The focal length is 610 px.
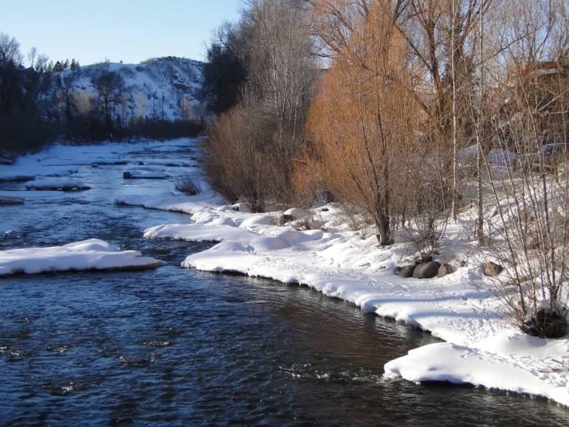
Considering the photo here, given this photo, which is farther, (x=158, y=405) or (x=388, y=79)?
(x=388, y=79)

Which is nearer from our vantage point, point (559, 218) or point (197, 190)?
point (559, 218)

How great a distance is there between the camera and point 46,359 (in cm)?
894

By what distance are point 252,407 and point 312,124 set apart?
12556 mm

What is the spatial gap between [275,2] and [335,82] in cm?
1459

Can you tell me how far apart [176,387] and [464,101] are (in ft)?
30.2

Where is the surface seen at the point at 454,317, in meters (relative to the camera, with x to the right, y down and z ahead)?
(2.91, 1.77, 10.45)

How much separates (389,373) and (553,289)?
8.90 ft

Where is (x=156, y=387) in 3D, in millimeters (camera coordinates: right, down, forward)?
(-1677, 2279, 8070)

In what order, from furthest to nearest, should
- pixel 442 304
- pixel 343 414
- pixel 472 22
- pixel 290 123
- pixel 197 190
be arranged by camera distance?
1. pixel 197 190
2. pixel 290 123
3. pixel 472 22
4. pixel 442 304
5. pixel 343 414

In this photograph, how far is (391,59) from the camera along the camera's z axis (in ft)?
47.7

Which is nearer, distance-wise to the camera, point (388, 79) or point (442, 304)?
point (442, 304)

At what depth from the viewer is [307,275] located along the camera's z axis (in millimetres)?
13813

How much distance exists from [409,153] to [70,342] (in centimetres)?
848

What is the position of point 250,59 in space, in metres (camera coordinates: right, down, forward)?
(-1.90, -8.53, 33.99)

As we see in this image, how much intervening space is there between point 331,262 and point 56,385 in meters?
8.08

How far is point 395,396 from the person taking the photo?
25.8 ft

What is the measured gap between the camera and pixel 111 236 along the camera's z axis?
63.0 feet

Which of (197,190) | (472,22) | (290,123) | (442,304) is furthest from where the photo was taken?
(197,190)

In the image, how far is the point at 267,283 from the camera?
14.0 metres

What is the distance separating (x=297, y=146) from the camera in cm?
2342

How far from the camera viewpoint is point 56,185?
112 ft

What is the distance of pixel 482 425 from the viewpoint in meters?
7.13
